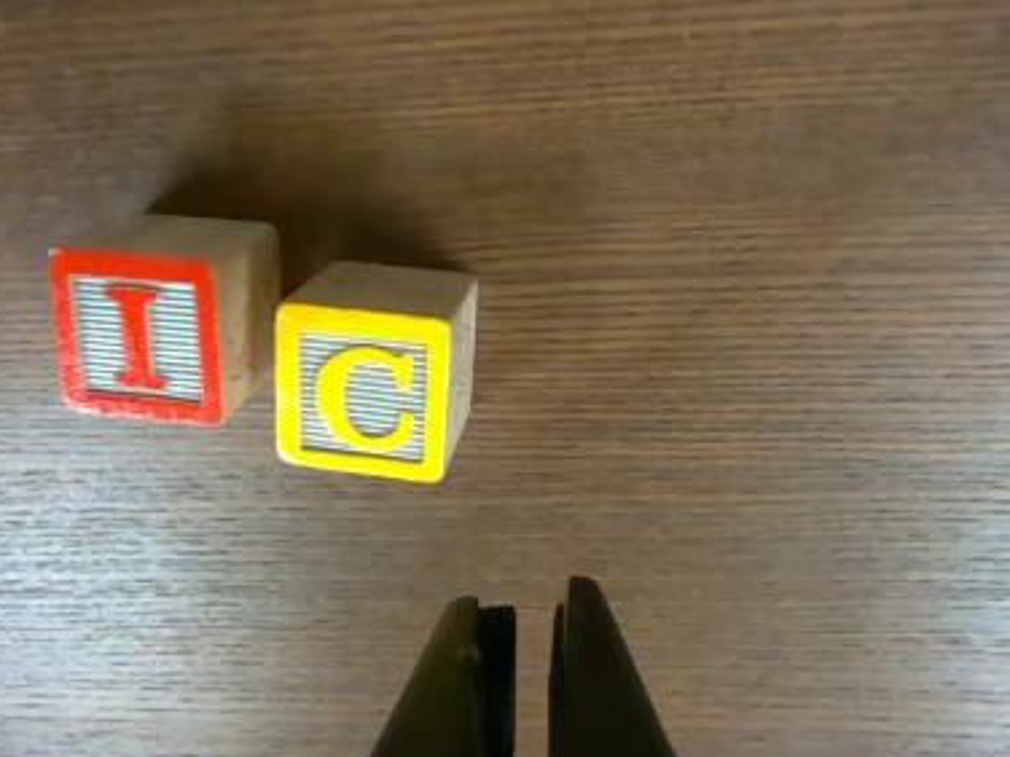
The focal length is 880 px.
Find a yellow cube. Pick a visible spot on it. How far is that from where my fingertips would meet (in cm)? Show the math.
Where the fingertips would meet: at (493, 642), depth ≈ 9.5 cm
Yellow cube: at (377, 323), depth ≈ 14.3 cm
Ahead = object depth - fingertip depth = 14.3 - 9.5 = 4.8 cm
Right of the fingertips ≈ -1.9 cm
Down from the fingertips ≈ -3.5 cm
Straight-line distance = √(ahead² + right² + down²) = √(4.8² + (-1.9)² + (-3.5)²) = 6.2 cm
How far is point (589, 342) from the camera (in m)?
0.171
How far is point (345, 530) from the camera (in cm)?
19.2
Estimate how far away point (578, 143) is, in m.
0.159
